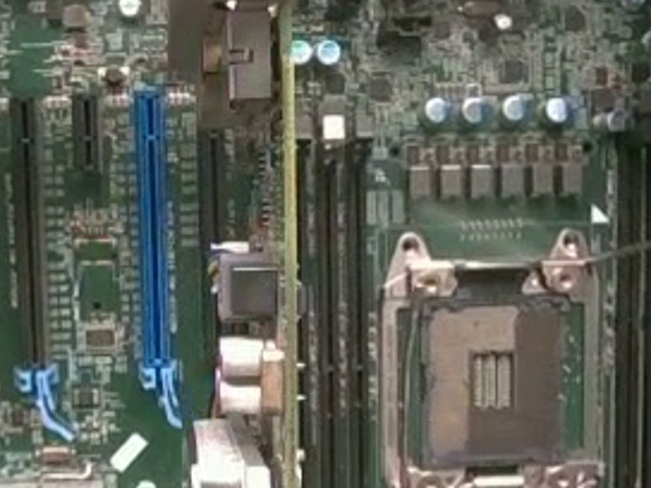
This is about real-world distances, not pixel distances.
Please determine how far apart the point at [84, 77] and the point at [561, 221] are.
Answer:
0.170 metres
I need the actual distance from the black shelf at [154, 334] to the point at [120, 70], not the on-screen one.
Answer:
No black shelf visible
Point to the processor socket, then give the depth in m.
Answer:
[491, 374], 0.337 metres
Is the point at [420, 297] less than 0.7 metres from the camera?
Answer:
Yes
